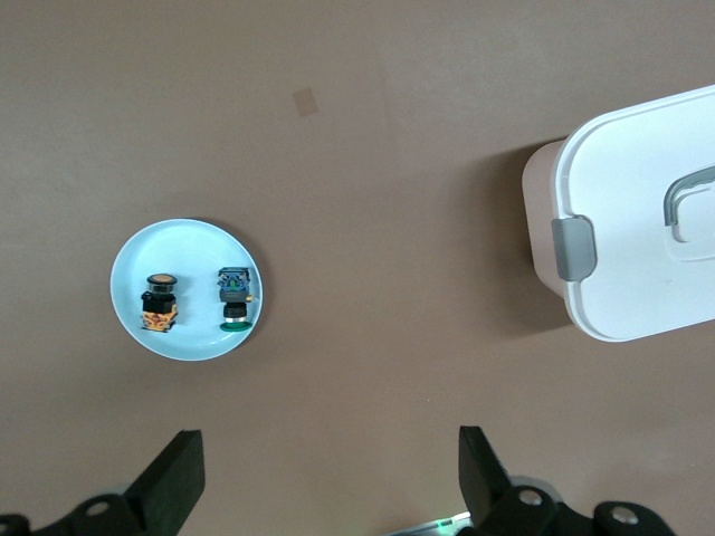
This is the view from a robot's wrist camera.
left or right to line up w/ the grey clasp near <575, 249>?
Answer:
Right
Please estimate how far the grey clasp near <575, 249> lies ahead of the gripper tips along its pointing axis. I need it in inches.
Answer:
11.0 inches
In this camera frame, is the grey clasp near <575, 249> above or below where the gripper is pointing, i.e. should it move up or down?
Answer:
Up
